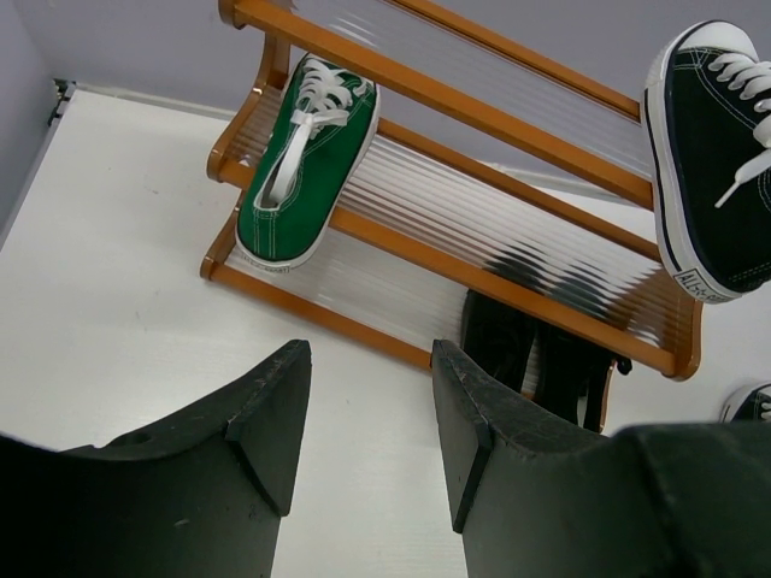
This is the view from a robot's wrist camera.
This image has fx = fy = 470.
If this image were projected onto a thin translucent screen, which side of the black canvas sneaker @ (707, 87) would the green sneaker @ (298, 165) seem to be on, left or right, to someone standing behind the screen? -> Right
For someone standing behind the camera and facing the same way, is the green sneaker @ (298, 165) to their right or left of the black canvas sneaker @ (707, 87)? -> Left
